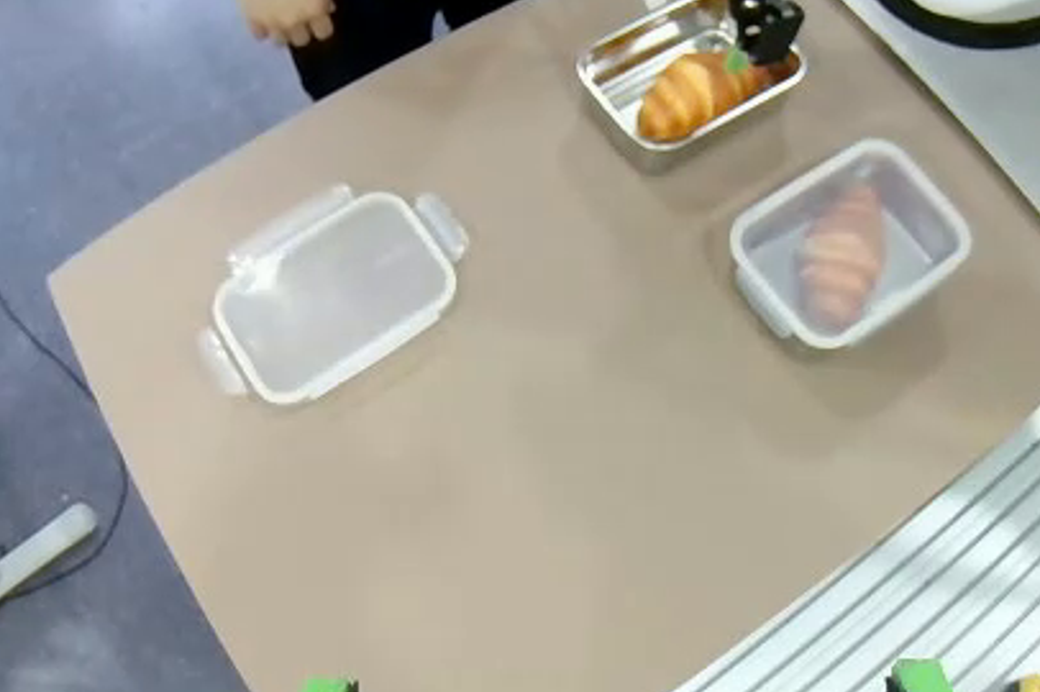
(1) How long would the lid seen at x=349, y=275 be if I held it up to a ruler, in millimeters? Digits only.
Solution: 230
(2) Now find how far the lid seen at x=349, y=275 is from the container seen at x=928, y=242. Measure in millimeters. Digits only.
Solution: 496
